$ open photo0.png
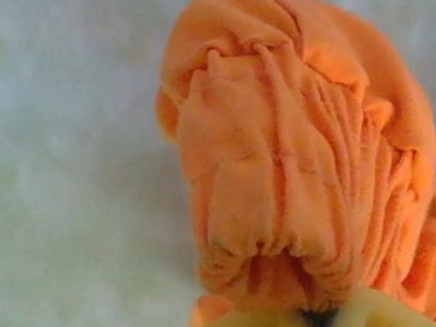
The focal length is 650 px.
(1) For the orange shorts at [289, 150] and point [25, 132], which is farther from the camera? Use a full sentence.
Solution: Of the orange shorts at [289, 150] and point [25, 132], the one farther from the camera is point [25, 132].
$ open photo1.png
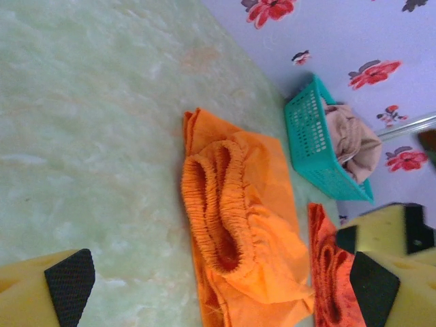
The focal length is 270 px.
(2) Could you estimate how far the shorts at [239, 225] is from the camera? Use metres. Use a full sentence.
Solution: Along the camera's viewing axis, the shorts at [239, 225] are 0.311 m out.
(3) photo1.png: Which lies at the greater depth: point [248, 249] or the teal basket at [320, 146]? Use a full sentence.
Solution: Depth comparison of point [248, 249] and the teal basket at [320, 146]: the farther is the teal basket at [320, 146].
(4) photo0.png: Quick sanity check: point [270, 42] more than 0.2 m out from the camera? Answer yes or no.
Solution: no
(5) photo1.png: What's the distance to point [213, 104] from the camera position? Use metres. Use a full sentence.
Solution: The image puts point [213, 104] at a depth of 0.444 m.
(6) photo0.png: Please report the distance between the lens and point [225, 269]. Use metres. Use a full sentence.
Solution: The distance from the camera to point [225, 269] comes out to 0.085 m.
